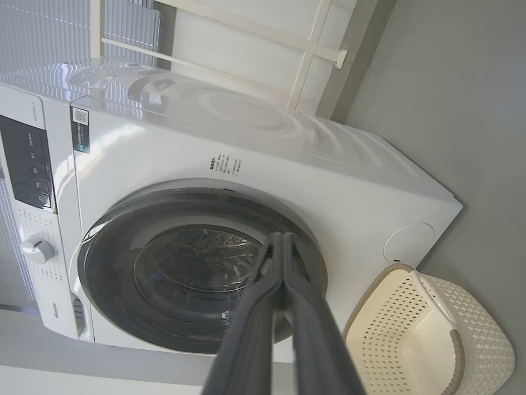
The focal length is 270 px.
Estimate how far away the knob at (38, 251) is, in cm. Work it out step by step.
Real size ≈ 5.3 cm
Edge pixels: (29, 237), (45, 261)
Size in the image = √((45 − 29)² + (261 − 237)²) = 29 px
Depth = focal length × real size ÷ size in the image = 270 × 5.3 ÷ 29 = 49.3 cm
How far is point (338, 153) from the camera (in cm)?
51.6
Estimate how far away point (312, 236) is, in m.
0.447
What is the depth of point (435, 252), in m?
0.551
